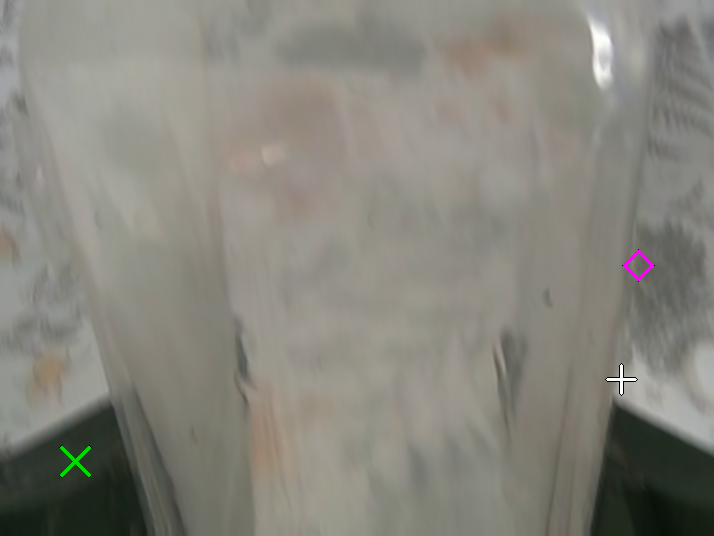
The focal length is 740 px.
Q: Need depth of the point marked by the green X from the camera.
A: Roughly 8.3 centimeters.
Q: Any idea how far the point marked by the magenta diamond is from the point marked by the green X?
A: Roughly 37.5 centimeters.
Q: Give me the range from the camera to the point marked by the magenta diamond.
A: Roughly 40.7 centimeters.
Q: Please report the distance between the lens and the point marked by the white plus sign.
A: Roughly 37.9 centimeters.
